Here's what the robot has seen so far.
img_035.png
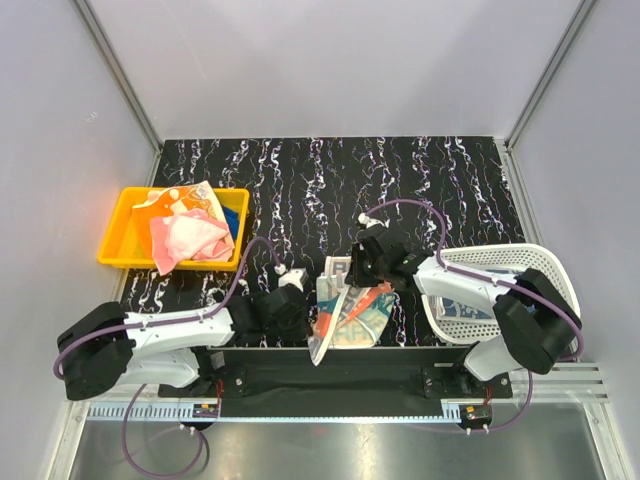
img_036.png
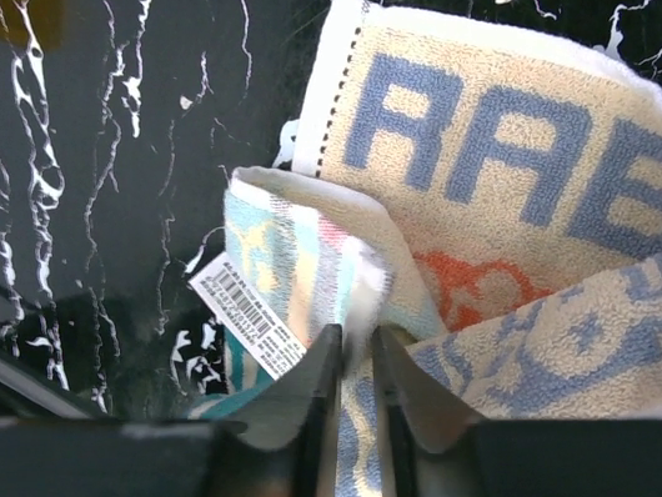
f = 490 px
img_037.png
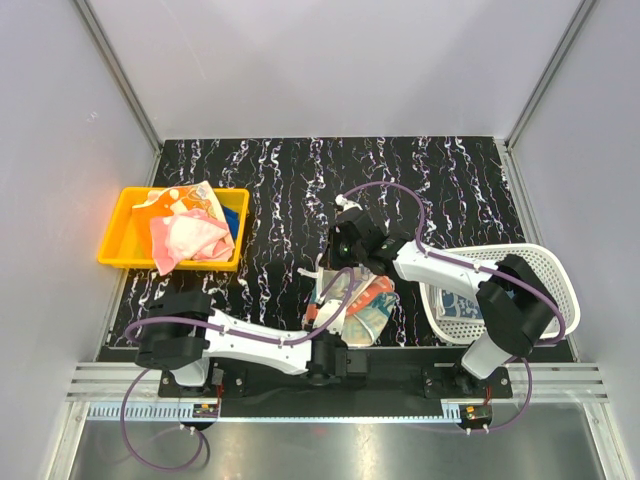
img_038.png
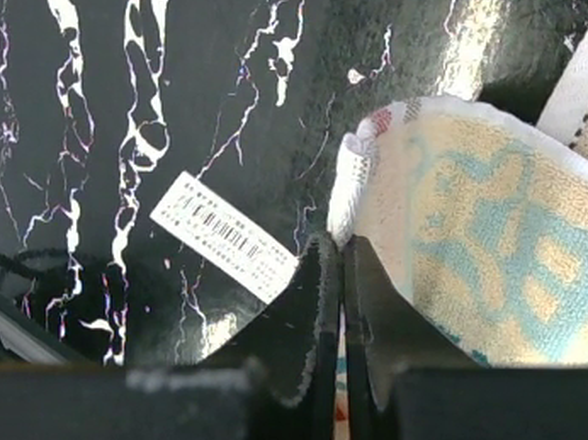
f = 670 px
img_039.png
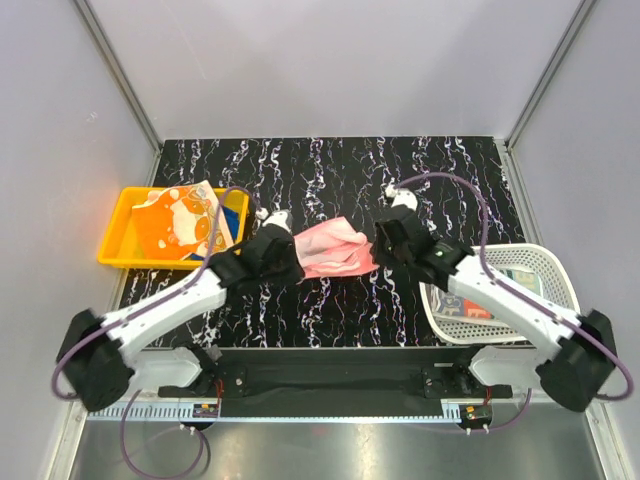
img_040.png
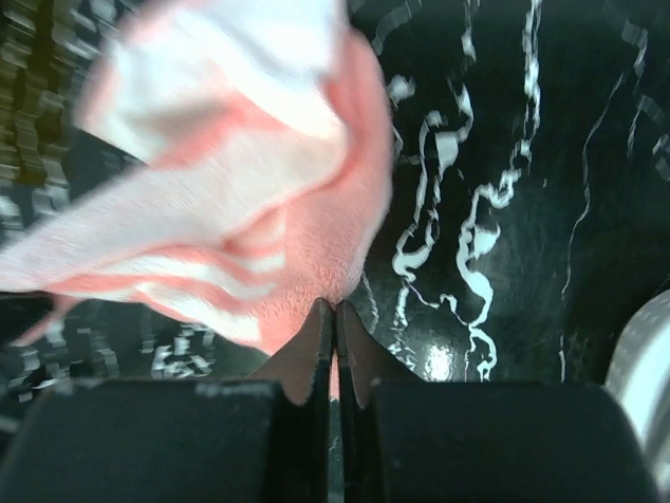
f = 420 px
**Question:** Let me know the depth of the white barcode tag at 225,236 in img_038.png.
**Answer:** 0.291 metres

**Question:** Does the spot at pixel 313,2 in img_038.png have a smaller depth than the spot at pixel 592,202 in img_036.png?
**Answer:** No

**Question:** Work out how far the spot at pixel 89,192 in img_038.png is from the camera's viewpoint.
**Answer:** 0.333 metres

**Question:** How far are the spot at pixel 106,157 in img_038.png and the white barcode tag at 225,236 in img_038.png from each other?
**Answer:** 0.075 metres

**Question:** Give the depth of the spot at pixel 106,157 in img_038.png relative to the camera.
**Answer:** 0.320 metres

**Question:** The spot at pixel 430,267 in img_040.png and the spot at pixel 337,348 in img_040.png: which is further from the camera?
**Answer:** The spot at pixel 430,267 in img_040.png

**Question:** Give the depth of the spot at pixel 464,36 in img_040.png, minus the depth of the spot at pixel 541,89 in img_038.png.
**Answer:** 0.049 metres

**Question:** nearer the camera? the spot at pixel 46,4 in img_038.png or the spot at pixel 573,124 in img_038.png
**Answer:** The spot at pixel 573,124 in img_038.png

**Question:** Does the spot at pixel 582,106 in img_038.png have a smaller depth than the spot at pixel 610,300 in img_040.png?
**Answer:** Yes

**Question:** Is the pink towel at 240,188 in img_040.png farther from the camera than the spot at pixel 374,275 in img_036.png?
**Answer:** Yes

